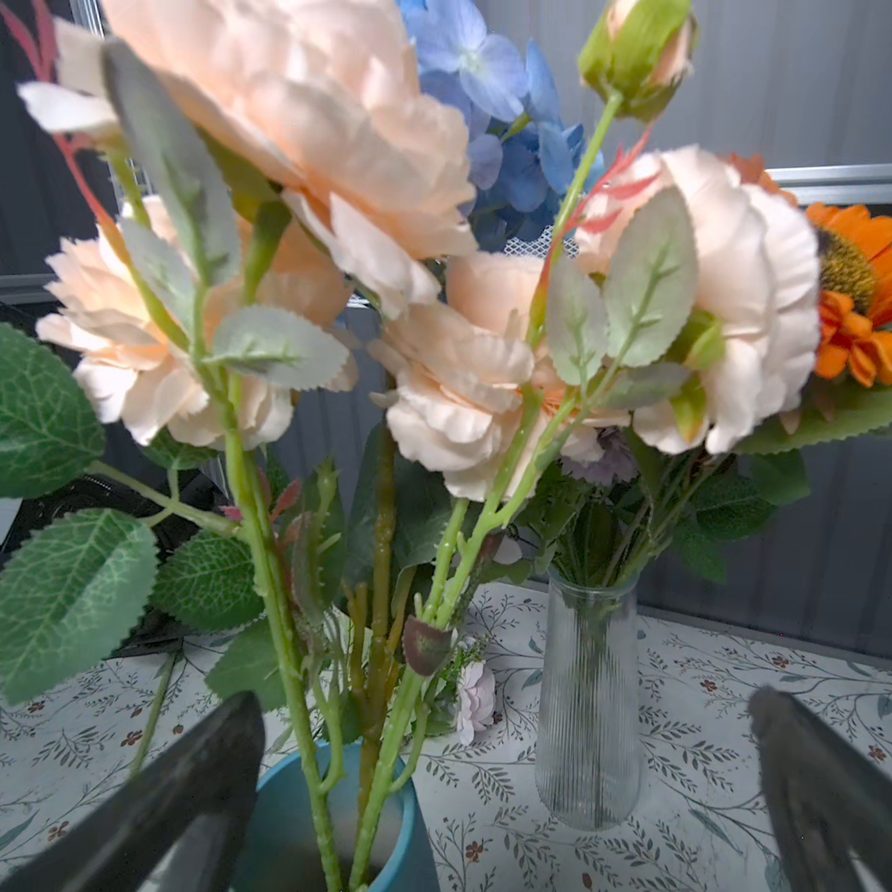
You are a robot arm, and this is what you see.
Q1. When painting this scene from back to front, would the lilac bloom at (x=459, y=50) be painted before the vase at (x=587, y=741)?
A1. No.

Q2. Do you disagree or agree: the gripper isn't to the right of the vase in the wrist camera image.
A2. Agree.

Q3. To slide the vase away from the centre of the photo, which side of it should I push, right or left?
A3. Left.

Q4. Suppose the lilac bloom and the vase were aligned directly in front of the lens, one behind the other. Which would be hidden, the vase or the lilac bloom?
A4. The vase.

